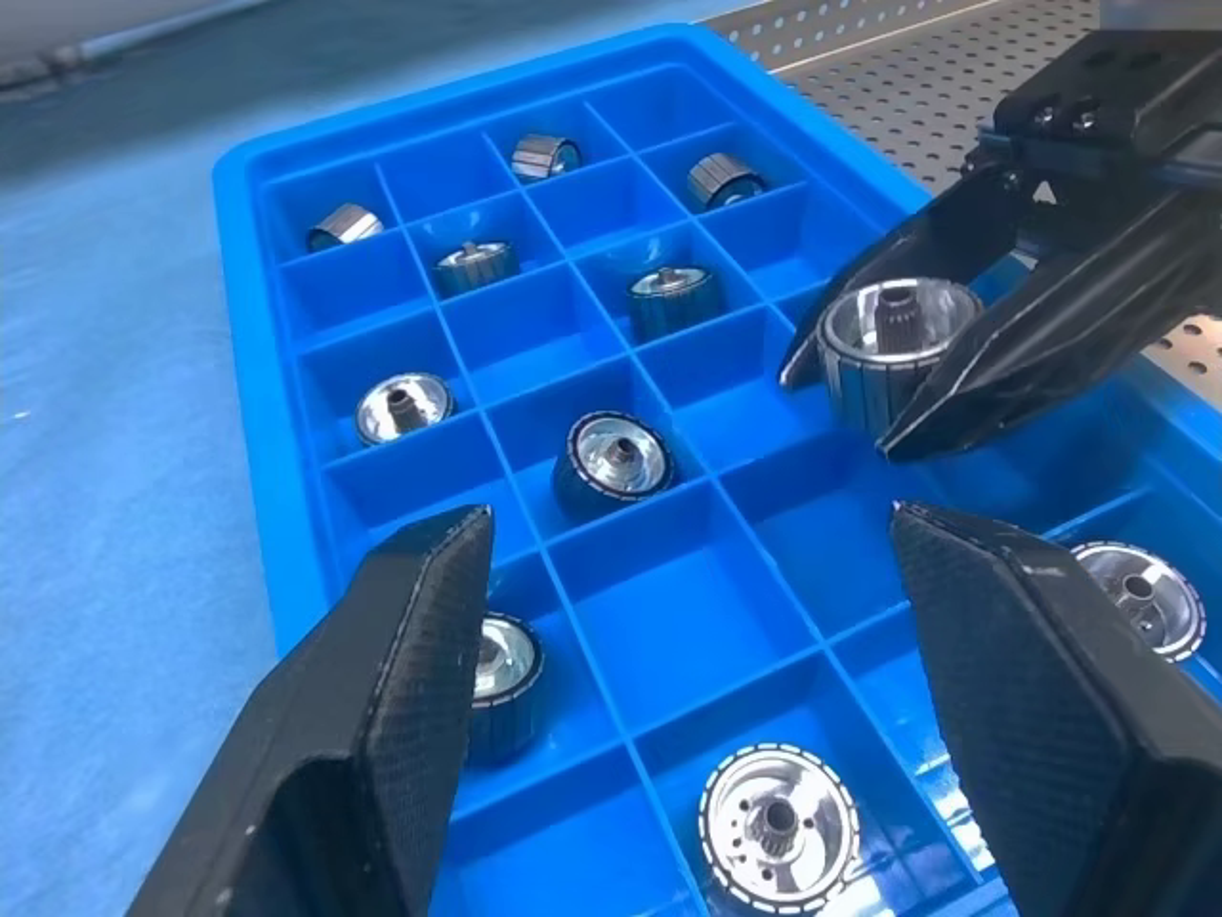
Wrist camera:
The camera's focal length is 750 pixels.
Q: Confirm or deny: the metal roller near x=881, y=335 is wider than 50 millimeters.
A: no
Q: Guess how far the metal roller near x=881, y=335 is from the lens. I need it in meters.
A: 0.166 meters
